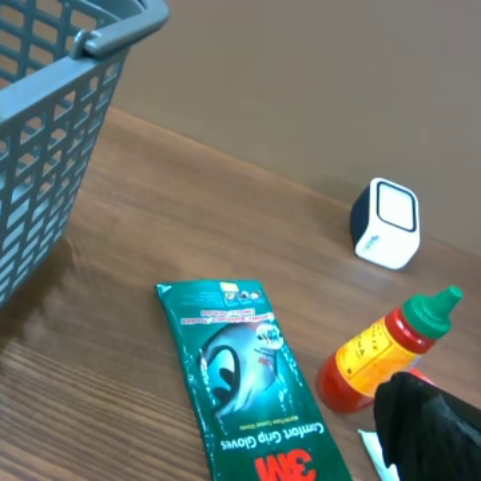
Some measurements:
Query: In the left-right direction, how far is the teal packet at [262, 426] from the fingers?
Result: 7.8 centimeters right
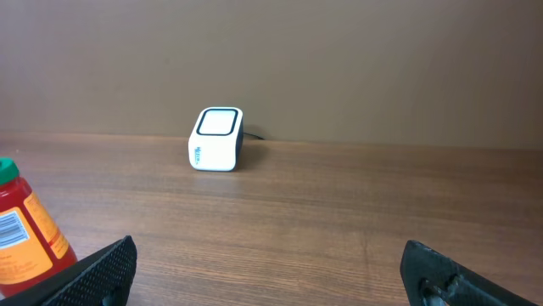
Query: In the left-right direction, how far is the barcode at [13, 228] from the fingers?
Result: 21.9 centimeters left
